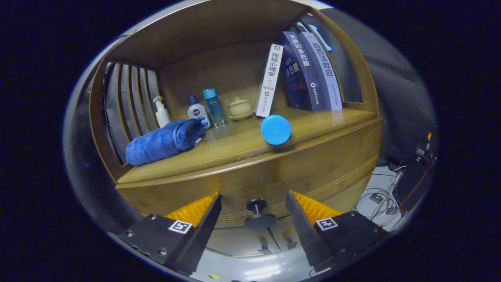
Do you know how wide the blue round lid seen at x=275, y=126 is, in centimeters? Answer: ~3.2 centimeters
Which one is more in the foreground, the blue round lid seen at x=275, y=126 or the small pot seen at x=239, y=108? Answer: the blue round lid
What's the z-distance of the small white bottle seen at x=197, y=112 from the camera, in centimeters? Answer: ~37.4 centimeters
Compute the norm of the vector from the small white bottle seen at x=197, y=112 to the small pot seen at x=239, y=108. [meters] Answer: ~0.142 meters
